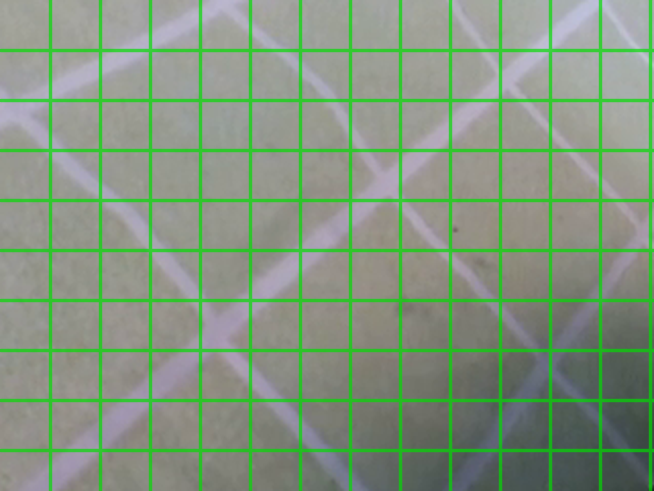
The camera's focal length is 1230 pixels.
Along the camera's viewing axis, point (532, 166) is 22 centimetres out.
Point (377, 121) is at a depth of 20 centimetres.
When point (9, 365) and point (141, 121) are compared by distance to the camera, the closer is point (9, 365).
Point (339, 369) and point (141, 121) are 4 centimetres apart.
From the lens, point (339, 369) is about 17 centimetres away.
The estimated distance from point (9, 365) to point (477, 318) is 8 centimetres.
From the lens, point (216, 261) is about 17 centimetres away.
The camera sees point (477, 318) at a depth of 19 centimetres.
